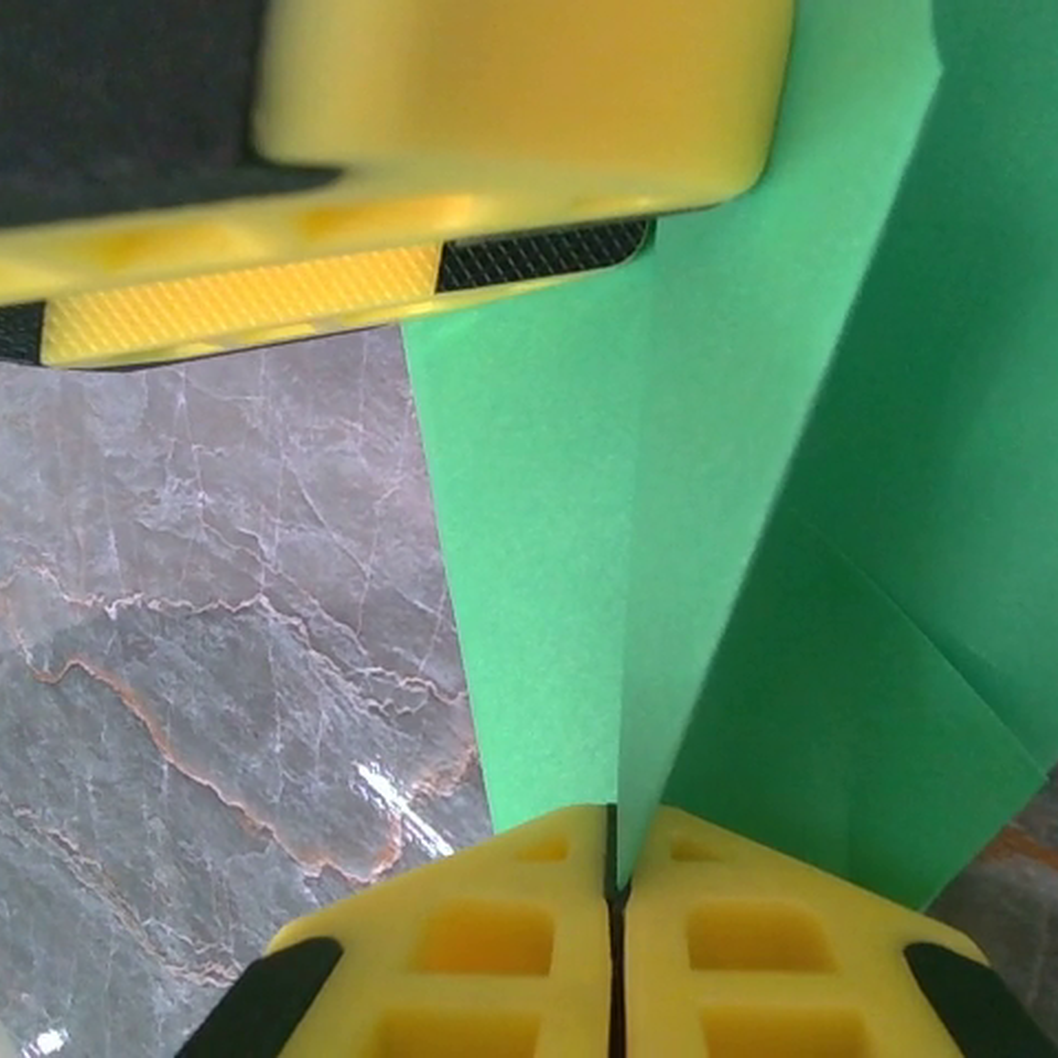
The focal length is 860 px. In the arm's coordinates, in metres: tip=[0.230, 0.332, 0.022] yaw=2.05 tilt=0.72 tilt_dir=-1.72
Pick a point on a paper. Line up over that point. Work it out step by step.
Paper: at (1012, 397)
Where the gripper would land: (653, 830)
Error right in the image ≈ 0.037 m
Error up in the image ≈ 0.046 m
Image right, in the arm's axes = (cos(yaw), sin(yaw)) = (cos(2.05), sin(2.05)) = (-0.461, 0.887)
Image up, in the arm's axes = (-sin(yaw), cos(yaw)) = (-0.887, -0.461)
Move = error right · image right + error up · image up = 0.037 · (-0.461, 0.887) + 0.046 · (-0.887, -0.461) = (-0.058, 0.012) m
New position = tip + move = (0.230, 0.332) + (-0.058, 0.012) = (0.172, 0.344) m
Length of the move = √((-0.058)² + 0.012²) = 0.059 m
Lined up already (within 0.02 m)? 0.059 ≥ 0.02, so no
